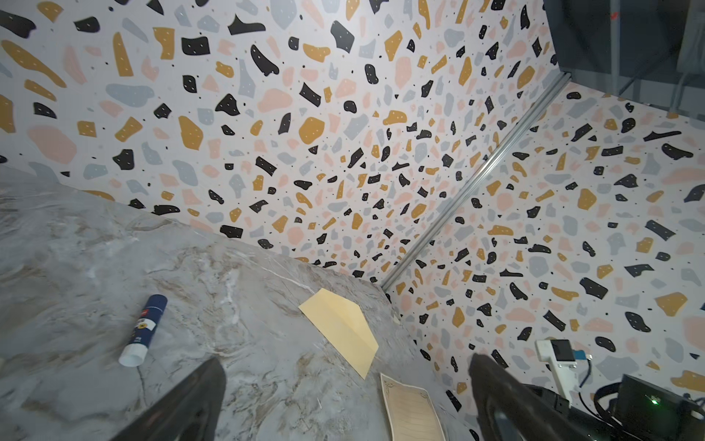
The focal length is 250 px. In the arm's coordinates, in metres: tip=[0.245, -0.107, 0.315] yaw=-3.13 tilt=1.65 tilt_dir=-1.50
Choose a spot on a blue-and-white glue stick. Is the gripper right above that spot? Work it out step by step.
Blue-and-white glue stick: at (133, 355)
Where the gripper would land: below the image
Offset right in the image: about -0.113 m
Offset up in the image: about 0.169 m
Image right, in the arm's axes = (cos(yaw), sin(yaw)) = (cos(-3.13), sin(-3.13)) = (-1.000, -0.012)
Image up, in the arm's axes = (-sin(yaw), cos(yaw)) = (0.012, -1.000)
Move = offset right * image right + offset up * image up = -0.113 * (-1.000, -0.012) + 0.169 * (0.012, -1.000) = (0.115, -0.168) m
Goal = tip + move = (0.245, -0.107) + (0.115, -0.168) = (0.360, -0.275) m
Length of the move = sqrt(0.115^2 + (-0.168)^2) = 0.204 m
Lined up (within 0.02 m)? 0.204 >= 0.02, so no
